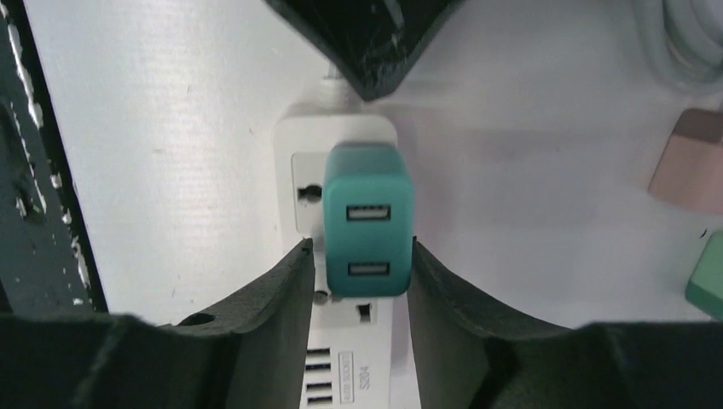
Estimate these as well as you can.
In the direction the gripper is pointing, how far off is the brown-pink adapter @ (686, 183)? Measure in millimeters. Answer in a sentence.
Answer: Only counting the approach direction, the brown-pink adapter @ (686, 183) is forward of the fingertip plane by 34 mm.
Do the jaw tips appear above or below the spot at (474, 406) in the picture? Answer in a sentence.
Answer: The jaw tips appear above the spot at (474, 406) in the picture.
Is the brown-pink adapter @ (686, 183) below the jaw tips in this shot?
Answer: No.
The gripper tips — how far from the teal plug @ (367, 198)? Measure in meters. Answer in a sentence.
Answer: Measured from the fingertips, the teal plug @ (367, 198) is 0.050 m away.
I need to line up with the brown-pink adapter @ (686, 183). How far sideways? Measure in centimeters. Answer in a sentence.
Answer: The side-to-side move that centers the gripper on the brown-pink adapter @ (686, 183) is 15.3 cm right.
